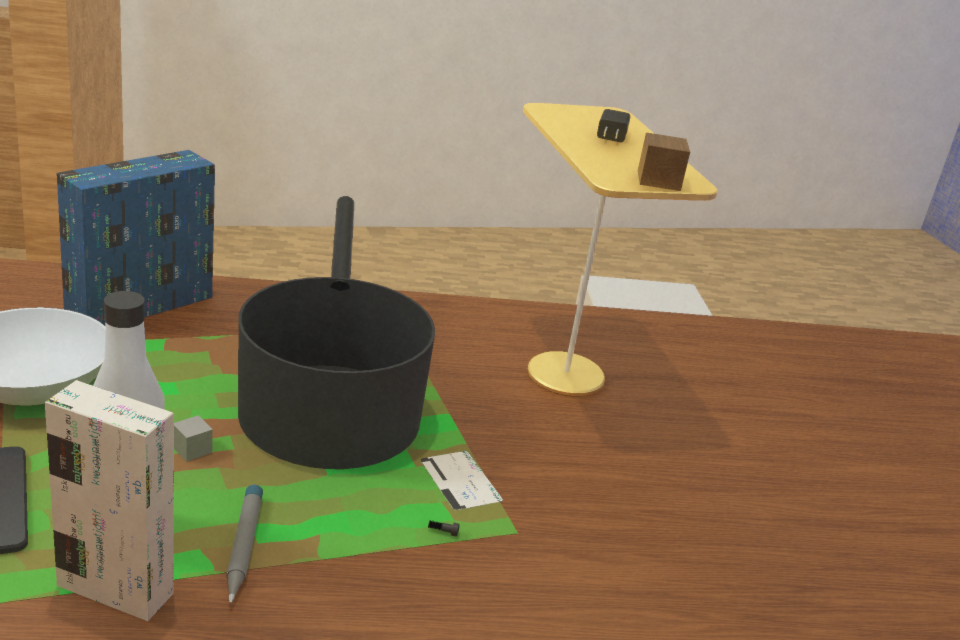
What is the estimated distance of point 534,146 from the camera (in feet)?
12.537

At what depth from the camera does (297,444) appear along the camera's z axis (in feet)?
3.407

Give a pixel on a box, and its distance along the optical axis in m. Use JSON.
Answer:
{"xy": [112, 497], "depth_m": 0.798}

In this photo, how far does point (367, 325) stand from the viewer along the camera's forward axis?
3.898 feet

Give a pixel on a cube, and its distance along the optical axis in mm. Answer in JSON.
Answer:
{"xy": [193, 438], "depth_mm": 1023}

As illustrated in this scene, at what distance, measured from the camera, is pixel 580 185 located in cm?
395.9

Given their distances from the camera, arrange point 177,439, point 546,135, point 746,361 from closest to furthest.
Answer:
point 177,439
point 546,135
point 746,361

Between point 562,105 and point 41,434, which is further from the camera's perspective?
point 562,105

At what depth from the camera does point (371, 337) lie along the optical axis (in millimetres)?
1193

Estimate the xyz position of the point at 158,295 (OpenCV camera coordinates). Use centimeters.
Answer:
(-38.4, -2.9, 126.1)

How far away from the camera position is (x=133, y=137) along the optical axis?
3379 mm

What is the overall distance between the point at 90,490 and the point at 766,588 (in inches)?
23.79

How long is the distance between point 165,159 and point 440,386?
1.365 ft

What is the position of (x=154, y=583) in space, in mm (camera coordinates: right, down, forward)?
(-258, 209, 836)

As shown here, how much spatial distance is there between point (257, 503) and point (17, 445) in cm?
25.0

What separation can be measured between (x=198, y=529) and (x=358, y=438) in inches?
6.97

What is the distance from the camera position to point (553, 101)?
3756mm

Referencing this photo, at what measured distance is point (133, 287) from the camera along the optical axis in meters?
1.229

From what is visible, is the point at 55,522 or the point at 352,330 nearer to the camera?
the point at 55,522
